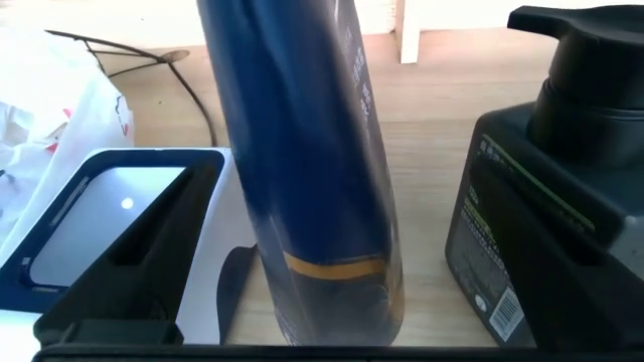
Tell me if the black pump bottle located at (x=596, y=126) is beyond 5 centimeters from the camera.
Yes.
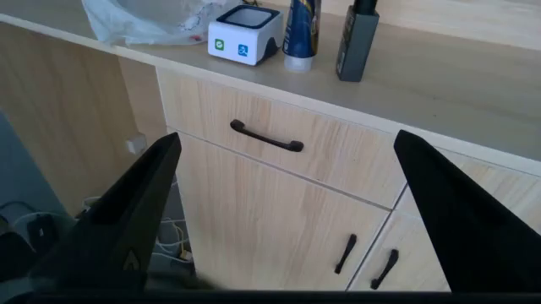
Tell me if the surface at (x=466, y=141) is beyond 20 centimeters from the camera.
Yes.
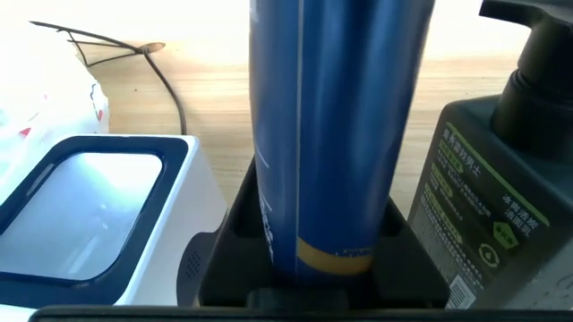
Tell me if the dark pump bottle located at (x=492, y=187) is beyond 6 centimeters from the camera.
Yes.
